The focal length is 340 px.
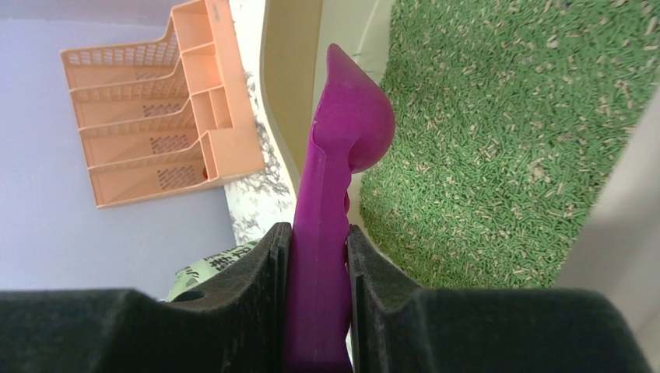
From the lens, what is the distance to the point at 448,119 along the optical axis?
27.4cm

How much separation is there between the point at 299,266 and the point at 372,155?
80 millimetres

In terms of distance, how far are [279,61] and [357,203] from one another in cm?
19.0

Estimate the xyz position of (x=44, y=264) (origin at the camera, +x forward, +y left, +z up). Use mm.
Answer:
(707, 608, -161)

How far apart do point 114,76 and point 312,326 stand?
87.2 cm

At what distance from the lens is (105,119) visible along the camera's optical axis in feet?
2.49

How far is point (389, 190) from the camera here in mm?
342

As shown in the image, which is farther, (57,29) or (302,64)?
(57,29)

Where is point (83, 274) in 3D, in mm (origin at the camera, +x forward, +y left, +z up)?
(742, 552, -192)

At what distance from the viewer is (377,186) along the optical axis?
358 millimetres

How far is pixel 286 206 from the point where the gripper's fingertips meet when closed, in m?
0.45

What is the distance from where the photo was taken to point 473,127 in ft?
0.84

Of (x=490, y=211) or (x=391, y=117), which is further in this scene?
(x=490, y=211)

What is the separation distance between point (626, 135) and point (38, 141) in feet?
3.11

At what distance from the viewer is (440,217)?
0.30 m

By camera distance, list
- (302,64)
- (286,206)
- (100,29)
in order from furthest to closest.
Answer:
(100,29)
(286,206)
(302,64)

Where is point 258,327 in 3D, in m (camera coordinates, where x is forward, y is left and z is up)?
(0.076, 0.017, -0.031)

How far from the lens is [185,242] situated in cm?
86.0

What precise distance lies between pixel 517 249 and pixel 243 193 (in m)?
0.61

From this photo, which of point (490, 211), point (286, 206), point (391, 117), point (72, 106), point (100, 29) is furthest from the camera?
point (100, 29)

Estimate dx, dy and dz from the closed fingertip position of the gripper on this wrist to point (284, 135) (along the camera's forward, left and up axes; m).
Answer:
(0.137, 0.035, 0.064)

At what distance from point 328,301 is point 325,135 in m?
0.08

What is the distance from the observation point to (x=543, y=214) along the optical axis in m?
0.23

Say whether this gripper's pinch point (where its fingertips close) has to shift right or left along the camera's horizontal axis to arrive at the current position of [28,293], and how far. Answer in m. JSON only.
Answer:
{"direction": "left", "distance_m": 0.026}

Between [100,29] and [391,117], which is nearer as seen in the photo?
[391,117]

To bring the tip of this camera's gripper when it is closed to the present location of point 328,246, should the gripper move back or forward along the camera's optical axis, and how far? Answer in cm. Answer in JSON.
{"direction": "back", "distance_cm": 2.6}

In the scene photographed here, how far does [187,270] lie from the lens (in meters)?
0.33
